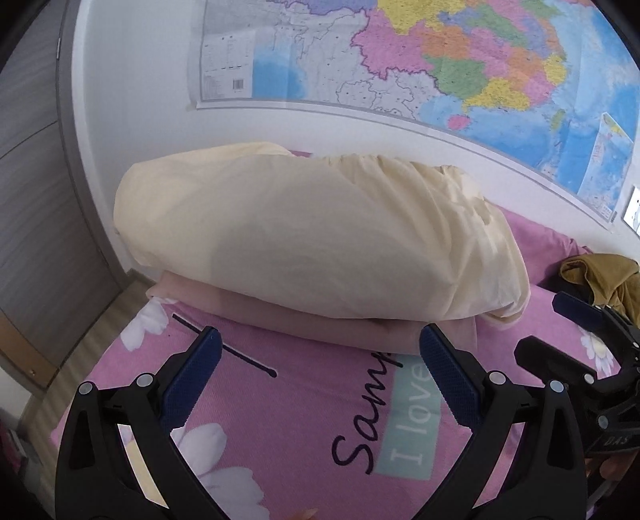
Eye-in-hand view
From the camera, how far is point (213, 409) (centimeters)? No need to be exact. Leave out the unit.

15

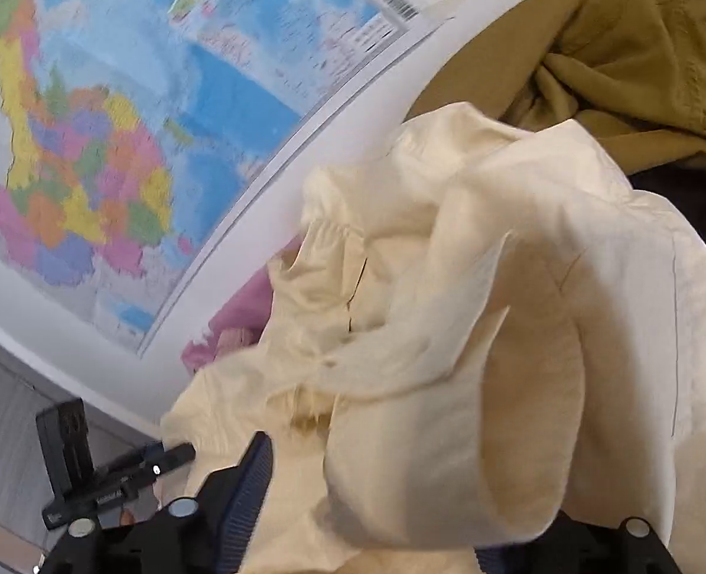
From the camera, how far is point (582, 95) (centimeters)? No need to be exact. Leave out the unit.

15

